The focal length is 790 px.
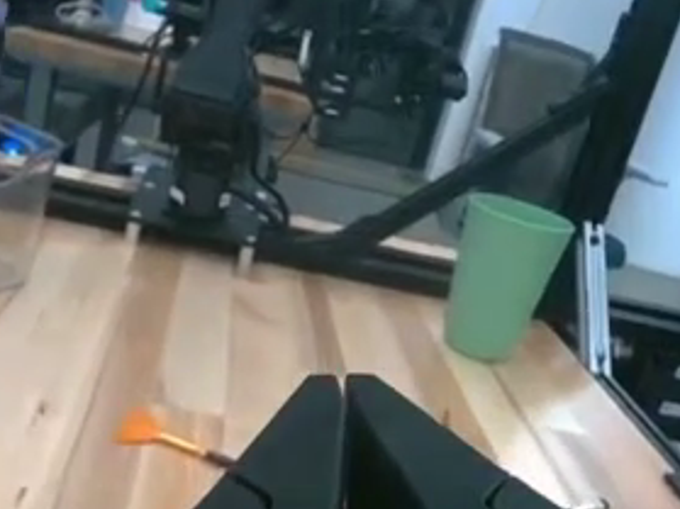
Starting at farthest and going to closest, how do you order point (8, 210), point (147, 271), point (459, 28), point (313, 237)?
point (459, 28) > point (313, 237) > point (147, 271) > point (8, 210)

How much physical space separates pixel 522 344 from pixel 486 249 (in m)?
0.12

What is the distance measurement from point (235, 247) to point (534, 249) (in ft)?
0.90

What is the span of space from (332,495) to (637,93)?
0.76 metres

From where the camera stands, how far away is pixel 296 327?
2.049ft

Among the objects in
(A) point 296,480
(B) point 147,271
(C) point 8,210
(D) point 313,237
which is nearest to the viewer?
(A) point 296,480

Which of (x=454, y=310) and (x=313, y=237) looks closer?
(x=454, y=310)

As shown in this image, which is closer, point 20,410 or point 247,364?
point 20,410

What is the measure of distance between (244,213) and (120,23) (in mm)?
1611

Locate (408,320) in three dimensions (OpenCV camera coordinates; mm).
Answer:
(59, 59, 710)

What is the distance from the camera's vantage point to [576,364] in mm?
715

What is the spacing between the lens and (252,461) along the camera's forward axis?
2.98 inches

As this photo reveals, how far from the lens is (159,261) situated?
2.250ft

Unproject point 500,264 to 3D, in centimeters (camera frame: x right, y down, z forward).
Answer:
(12.8, 0.8, 64.6)

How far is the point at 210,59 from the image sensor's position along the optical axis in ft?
2.28

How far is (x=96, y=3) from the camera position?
2.14 metres

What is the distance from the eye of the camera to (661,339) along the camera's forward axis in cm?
83.5

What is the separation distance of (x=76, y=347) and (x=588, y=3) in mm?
3949

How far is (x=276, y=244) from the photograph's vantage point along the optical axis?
75.5 centimetres

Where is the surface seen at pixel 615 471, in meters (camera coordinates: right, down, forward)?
(0.184, 0.146, 0.539)

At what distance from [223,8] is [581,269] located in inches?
16.28

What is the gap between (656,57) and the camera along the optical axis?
74.7 centimetres

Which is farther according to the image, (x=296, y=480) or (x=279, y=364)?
(x=279, y=364)
